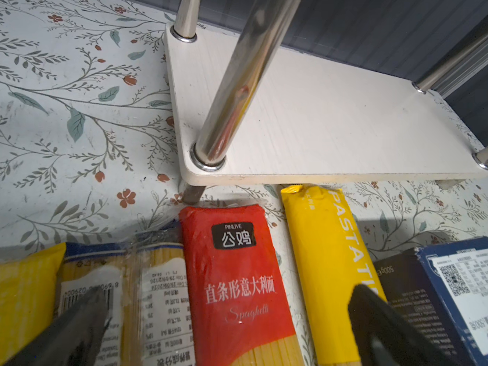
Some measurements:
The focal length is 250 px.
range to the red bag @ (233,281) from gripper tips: 10.3 centimetres
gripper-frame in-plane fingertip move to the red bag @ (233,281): right: 0.6 centimetres and down: 7.7 centimetres
